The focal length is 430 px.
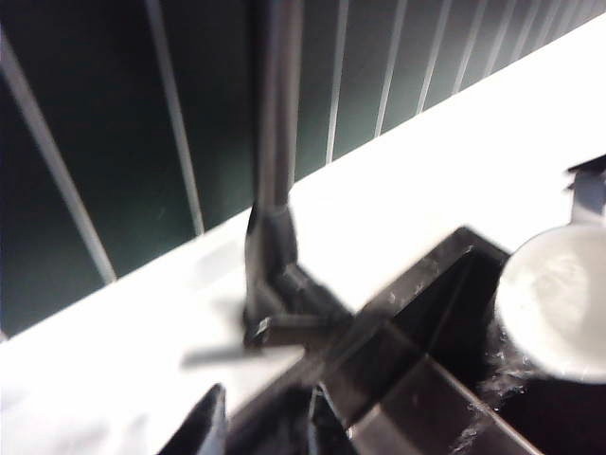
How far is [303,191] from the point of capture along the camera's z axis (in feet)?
1.411

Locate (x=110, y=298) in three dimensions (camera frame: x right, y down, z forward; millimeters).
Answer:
(-150, 52, 322)

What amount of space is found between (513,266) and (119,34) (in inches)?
10.34

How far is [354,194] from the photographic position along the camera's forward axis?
49.9 centimetres

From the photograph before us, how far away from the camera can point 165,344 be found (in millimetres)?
355

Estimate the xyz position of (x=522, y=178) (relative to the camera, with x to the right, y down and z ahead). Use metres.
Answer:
(0.263, -0.062, 0.538)

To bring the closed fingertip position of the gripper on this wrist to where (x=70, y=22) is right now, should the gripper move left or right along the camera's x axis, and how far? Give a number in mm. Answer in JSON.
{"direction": "left", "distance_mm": 108}

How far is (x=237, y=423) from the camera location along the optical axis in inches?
12.14

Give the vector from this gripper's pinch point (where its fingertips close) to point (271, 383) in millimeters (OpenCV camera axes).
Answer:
(-22, 82, 238)

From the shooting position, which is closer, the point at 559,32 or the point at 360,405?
the point at 360,405

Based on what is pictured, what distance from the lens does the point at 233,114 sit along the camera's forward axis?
31.6 cm

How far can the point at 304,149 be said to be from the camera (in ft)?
1.324

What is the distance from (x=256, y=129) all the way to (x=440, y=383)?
454 millimetres

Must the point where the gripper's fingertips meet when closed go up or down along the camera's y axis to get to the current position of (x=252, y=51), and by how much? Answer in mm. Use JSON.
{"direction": "up", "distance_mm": 123}

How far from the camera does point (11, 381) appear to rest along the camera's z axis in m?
0.299

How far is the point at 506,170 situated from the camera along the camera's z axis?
0.549 m

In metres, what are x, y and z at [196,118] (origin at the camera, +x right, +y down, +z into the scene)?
(-0.078, -0.075, 0.294)

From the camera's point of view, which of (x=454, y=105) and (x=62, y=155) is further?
(x=454, y=105)

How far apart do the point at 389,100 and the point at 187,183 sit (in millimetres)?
244

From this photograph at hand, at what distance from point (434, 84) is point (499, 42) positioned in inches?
5.34

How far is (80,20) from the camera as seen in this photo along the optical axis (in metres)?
0.212

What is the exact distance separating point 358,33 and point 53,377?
0.365 meters

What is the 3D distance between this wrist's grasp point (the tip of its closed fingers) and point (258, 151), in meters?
0.166

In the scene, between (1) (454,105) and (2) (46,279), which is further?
(1) (454,105)

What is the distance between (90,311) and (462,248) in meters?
0.343

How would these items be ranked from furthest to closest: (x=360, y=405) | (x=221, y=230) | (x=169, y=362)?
(x=360, y=405) → (x=221, y=230) → (x=169, y=362)

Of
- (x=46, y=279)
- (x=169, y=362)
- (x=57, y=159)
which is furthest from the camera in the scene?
(x=169, y=362)
